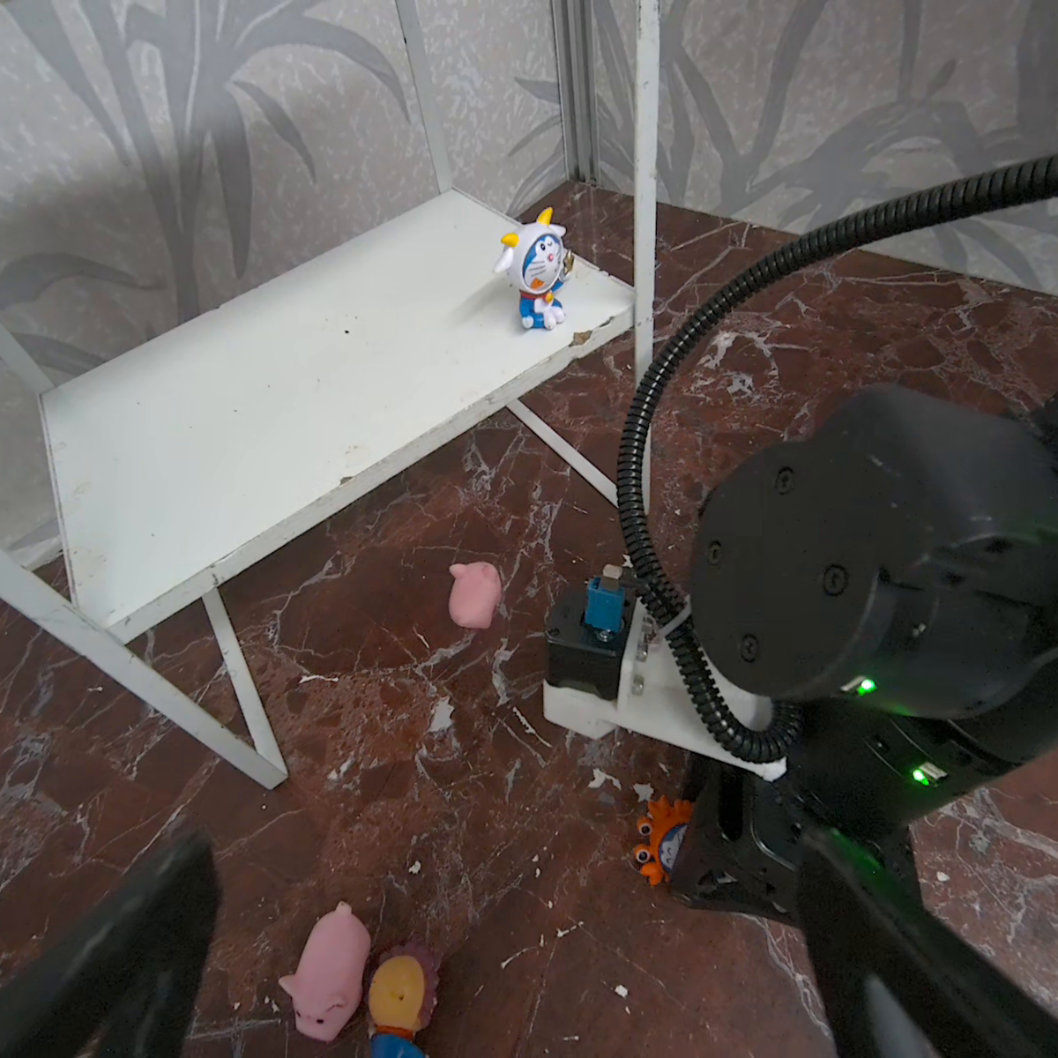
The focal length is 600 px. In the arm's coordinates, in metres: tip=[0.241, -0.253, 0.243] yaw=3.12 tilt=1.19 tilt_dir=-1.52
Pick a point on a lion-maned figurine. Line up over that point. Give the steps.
Lion-maned figurine: pixel (400, 994)
Spot straight below the gripper: (588, 1008)
Error right in the image ≈ -0.081 m
Error up in the image ≈ 0.003 m
Image right, in the arm's axes = (cos(yaw), sin(yaw)) = (cos(3.12), sin(3.12)) = (-1.000, 0.022)
Image up, in the arm's axes = (-sin(yaw), cos(yaw)) = (-0.022, -1.000)
Move = error right * image right + error up * image up = -0.081 * (-1.000, 0.022) + 0.003 * (-0.022, -1.000) = (0.081, -0.005) m
Target = tip + move = (0.241, -0.253) + (0.081, -0.005) = (0.322, -0.258) m
Distance to move = sqrt(0.081^2 + (-0.005)^2) = 0.081 m
Lined up to begin with (within 0.02 m)? 0.081 >= 0.02, so no
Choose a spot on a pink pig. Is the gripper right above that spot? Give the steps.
Pink pig: pixel (330, 975)
Spot straight below the gripper: (588, 1008)
Error right in the image ≈ -0.116 m
Error up in the image ≈ 0.011 m
Image right, in the arm's axes = (cos(yaw), sin(yaw)) = (cos(3.12), sin(3.12)) = (-1.000, 0.022)
Image up, in the arm's axes = (-sin(yaw), cos(yaw)) = (-0.022, -1.000)
Move = error right * image right + error up * image up = -0.116 * (-1.000, 0.022) + 0.011 * (-0.022, -1.000) = (0.116, -0.014) m
Target = tip + move = (0.241, -0.253) + (0.116, -0.014) = (0.357, -0.267) m
Distance to move = sqrt(0.116^2 + (-0.014)^2) = 0.117 m
Lined up (within 0.02 m)? 0.117 >= 0.02, so no
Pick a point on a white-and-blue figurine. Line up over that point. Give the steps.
White-and-blue figurine: pixel (539, 270)
Spot straight below the gripper: (588, 1008)
Error right in the image ≈ 0.013 m, ignoring height (the point only appears left of the landing spot because of the viewpoint)
Error up in the image ≈ 0.242 m
Image right, in the arm's axes = (cos(yaw), sin(yaw)) = (cos(3.12), sin(3.12)) = (-1.000, 0.022)
Image up, in the arm's axes = (-sin(yaw), cos(yaw)) = (-0.022, -1.000)
Move = error right * image right + error up * image up = 0.013 * (-1.000, 0.022) + 0.242 * (-0.022, -1.000) = (-0.018, -0.242) m
Target = tip + move = (0.241, -0.253) + (-0.018, -0.242) = (0.223, -0.495) m
Distance to move = sqrt((-0.018)^2 + (-0.242)^2) = 0.243 m
Lined up to begin with (within 0.02 m)? 0.243 >= 0.02, so no
